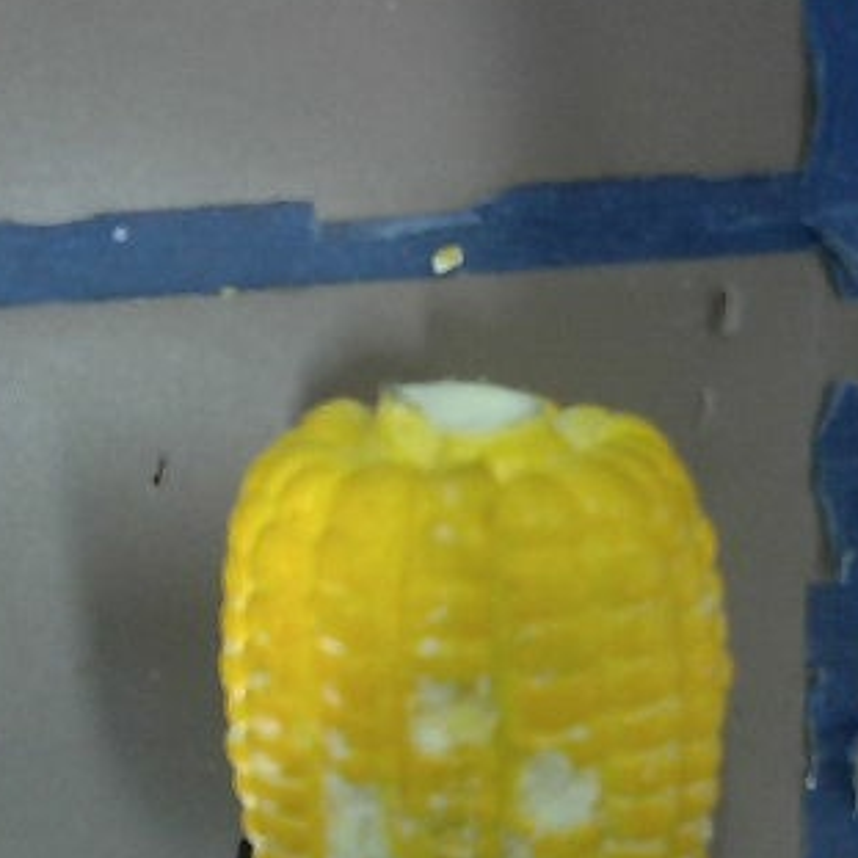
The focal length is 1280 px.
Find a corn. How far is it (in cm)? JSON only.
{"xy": [478, 666], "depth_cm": 11.5}
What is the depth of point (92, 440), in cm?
16.0
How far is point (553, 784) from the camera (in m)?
0.12
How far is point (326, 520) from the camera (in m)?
0.12
